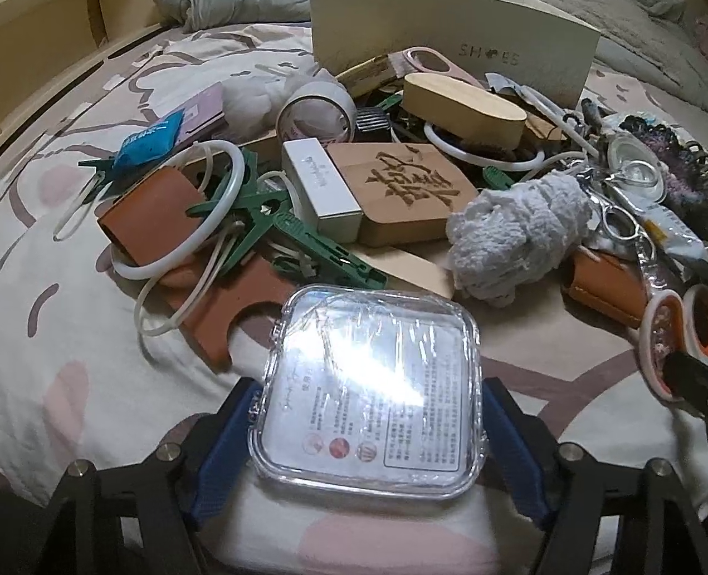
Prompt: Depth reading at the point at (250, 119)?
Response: 7.1 inches

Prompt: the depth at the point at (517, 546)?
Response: 3.1 inches

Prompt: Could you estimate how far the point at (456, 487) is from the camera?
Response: 3.5 inches

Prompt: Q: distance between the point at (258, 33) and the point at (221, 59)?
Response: 3.6 inches

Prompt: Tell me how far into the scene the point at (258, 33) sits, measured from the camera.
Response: 16.9 inches

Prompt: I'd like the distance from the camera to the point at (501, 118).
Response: 6.6 inches

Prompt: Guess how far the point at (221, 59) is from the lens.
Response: 15.7 inches

